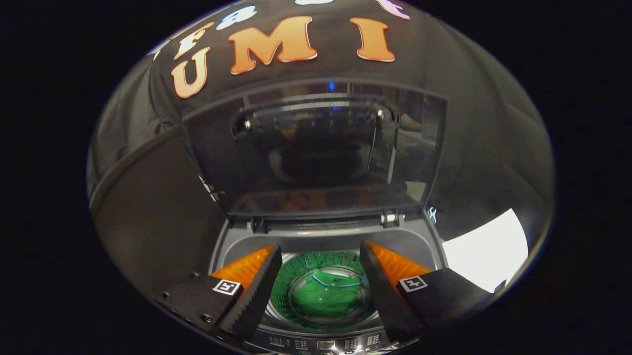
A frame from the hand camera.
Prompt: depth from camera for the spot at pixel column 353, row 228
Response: 0.252 metres

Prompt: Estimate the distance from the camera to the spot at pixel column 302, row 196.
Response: 0.245 metres

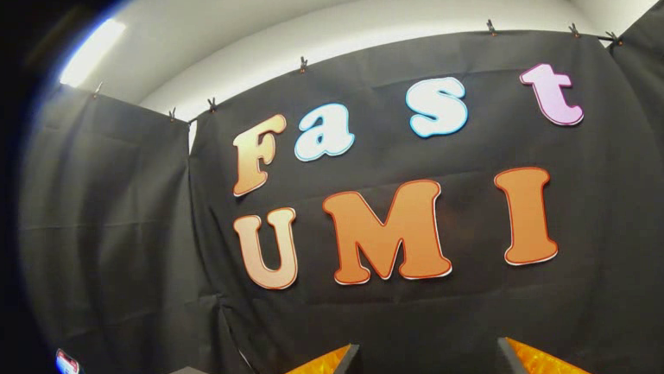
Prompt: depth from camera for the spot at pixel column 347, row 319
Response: 0.885 metres

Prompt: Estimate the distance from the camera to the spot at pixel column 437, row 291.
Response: 0.754 metres

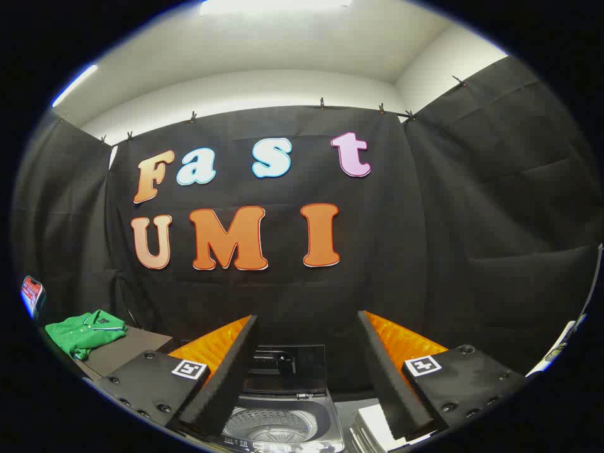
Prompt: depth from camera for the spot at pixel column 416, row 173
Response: 1.003 metres

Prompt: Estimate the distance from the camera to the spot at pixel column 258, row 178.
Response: 0.996 metres

